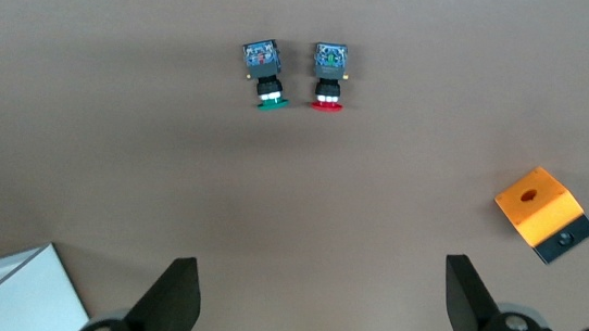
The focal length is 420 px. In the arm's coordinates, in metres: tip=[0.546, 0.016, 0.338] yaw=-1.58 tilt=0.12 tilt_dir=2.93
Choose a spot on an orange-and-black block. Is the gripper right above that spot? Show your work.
Orange-and-black block: pixel (539, 206)
Going straight down, the gripper lands at: (345, 91)
Error right in the picture ≈ 0.221 m
Error up in the picture ≈ -0.125 m
Picture right, in the arm's axes = (cos(yaw), sin(yaw)) = (cos(-1.58), sin(-1.58)) = (-0.009, -1.000)
Picture up, in the arm's axes = (-sin(yaw), cos(yaw)) = (1.000, -0.009)
Move = error right × picture right + error up × picture up = 0.221 × (-0.009, -1.000) + (-0.125) × (1.000, -0.009) = (-0.127, -0.220) m
New position = tip + move = (0.546, 0.016) + (-0.127, -0.220) = (0.419, -0.204) m
Distance to move = √((-0.127)² + (-0.220)²) = 0.254 m
Lined up (within 0.02 m)? 0.254 ≥ 0.02, so no
